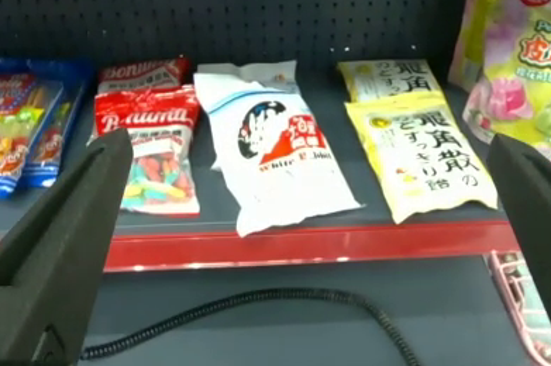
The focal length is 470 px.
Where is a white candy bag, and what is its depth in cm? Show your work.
Location: (286, 185)
Edge pixels: (217, 154), (317, 125)
Apparent size = √((317 − 217)² + (154 − 125)²) = 104 px
True size ≈ 11.1 cm
Distance from the camera = focal length × true size ÷ apparent size = 470 × 11.1 ÷ 104 = 50.2 cm
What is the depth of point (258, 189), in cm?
46.0
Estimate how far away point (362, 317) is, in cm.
78.1
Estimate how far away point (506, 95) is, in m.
0.515
